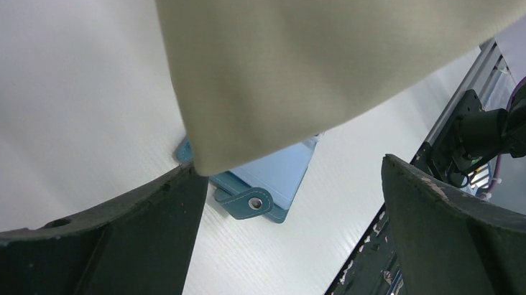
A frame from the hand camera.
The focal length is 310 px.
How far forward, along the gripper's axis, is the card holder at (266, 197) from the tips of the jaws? 14 millimeters
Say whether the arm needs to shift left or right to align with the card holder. Left
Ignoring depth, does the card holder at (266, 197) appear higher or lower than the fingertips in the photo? Lower
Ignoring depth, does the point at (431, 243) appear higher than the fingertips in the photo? No
